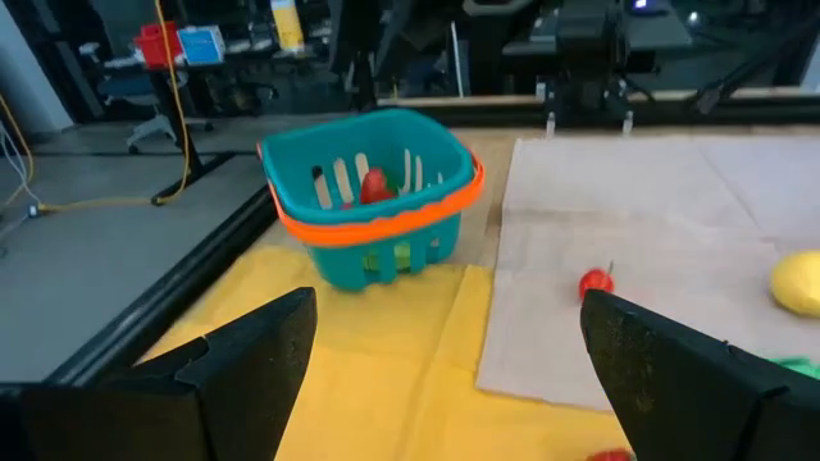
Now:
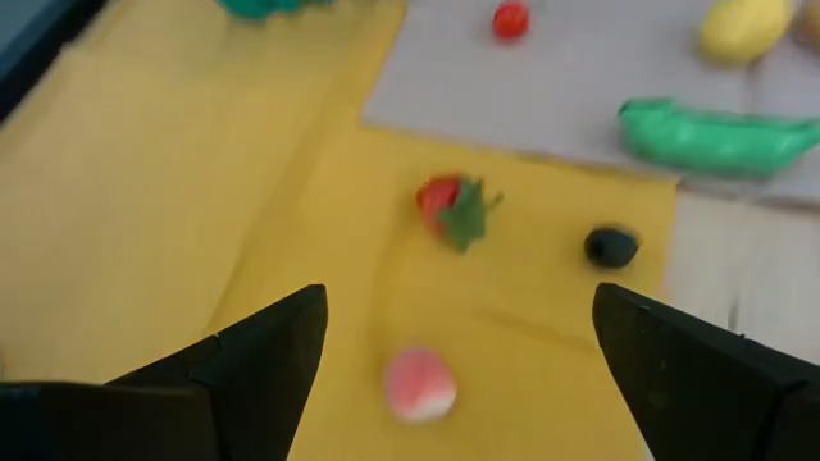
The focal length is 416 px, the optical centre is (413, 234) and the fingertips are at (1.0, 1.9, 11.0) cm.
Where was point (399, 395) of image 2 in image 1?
out of view
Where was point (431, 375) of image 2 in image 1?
out of view
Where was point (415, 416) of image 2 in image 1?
out of view
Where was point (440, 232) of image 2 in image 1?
out of view
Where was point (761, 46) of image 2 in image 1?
out of view
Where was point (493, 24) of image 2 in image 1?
[580, 289]
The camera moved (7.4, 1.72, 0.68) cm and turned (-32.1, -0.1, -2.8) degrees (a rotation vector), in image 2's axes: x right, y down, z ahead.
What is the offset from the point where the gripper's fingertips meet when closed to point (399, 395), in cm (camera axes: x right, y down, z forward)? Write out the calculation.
Same point in image 1: out of view, so can't triangulate
Estimated depth ≈ 17.2 cm
Right of the camera = (x − centre x) × depth ÷ focal length = (399 − 413) × 17.2 ÷ 416 = -0.6 cm
Down from the camera = (y − centre y) × depth ÷ focal length = (395 − 234) × 17.2 ÷ 416 = 6.7 cm
From the fingertips = (right, down, depth) − fingertips = (-0.6, 6.7, 17.2) − (1.0, 1.9, 11.0) = (-1.6, 4.8, 6.2) cm
Would closing now pinch that exact spot? no
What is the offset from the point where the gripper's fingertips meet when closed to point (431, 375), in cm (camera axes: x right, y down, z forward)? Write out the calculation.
Same point in image 1: out of view, so can't triangulate
Estimated depth ≈ 17.6 cm
Right of the camera = (x − centre x) × depth ÷ focal length = (431 − 413) × 17.6 ÷ 416 = 0.8 cm
Down from the camera = (y − centre y) × depth ÷ focal length = (375 − 234) × 17.6 ÷ 416 = 6.0 cm
From the fingertips = (right, down, depth) − fingertips = (0.8, 6.0, 17.6) − (1.0, 1.9, 11.0) = (-0.2, 4.1, 6.6) cm
Would closing now pinch that exact spot? no
